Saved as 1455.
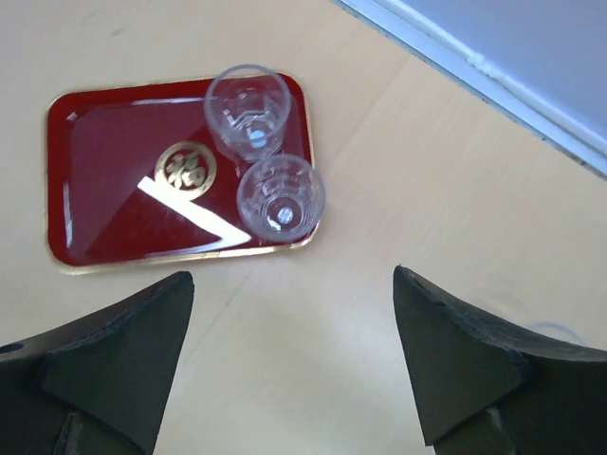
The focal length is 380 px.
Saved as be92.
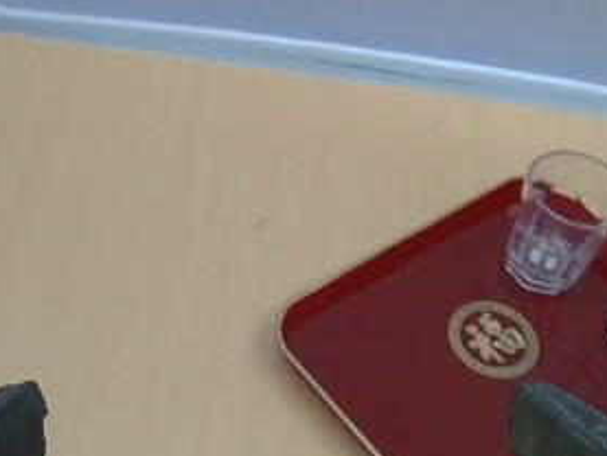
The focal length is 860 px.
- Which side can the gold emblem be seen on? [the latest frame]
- Right.
